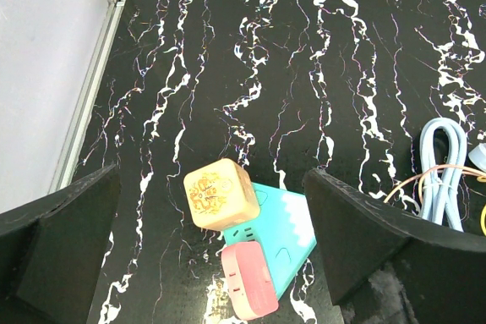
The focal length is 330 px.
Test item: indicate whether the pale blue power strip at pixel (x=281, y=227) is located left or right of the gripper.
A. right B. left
A.

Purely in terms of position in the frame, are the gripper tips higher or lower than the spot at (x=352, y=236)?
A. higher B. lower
A.

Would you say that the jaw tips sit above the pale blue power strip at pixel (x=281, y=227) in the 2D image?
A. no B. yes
B.

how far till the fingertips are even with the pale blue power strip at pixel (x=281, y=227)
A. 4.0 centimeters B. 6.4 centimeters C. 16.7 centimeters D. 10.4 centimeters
B.

